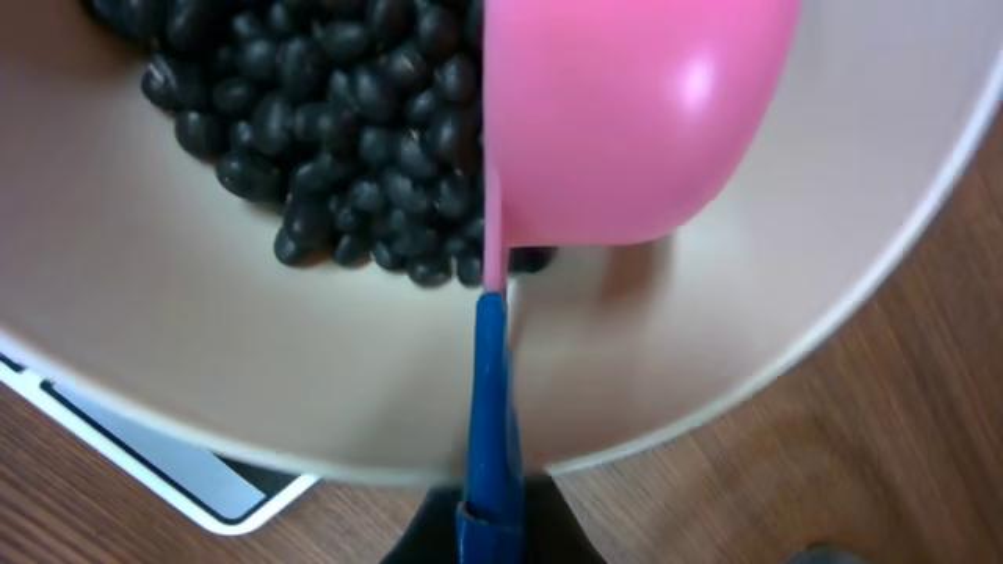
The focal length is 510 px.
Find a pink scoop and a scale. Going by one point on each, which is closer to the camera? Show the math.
Pink scoop: pixel (632, 80), depth ≈ 7.4 cm
Scale: pixel (224, 492), depth ≈ 15.4 cm
Comparison: 7.4 < 15.4
Closer: pink scoop
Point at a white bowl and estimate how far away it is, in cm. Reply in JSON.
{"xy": [298, 367], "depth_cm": 9.1}
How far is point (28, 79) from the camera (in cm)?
8.4
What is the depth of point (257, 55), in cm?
10.0
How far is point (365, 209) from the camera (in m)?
0.112
